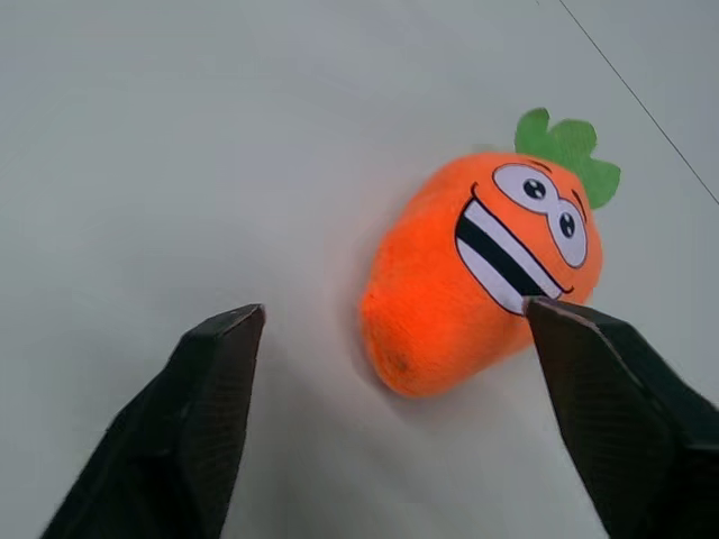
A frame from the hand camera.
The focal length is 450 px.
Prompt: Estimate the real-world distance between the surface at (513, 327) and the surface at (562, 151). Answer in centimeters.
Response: 8.8 cm

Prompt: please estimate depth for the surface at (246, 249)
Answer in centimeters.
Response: 13.3 cm

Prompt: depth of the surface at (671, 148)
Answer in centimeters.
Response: 25.4 cm

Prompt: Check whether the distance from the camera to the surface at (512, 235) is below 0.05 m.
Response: no

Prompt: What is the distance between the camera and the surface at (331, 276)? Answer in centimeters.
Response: 14.1 cm

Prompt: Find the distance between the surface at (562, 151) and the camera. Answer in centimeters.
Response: 17.1 cm

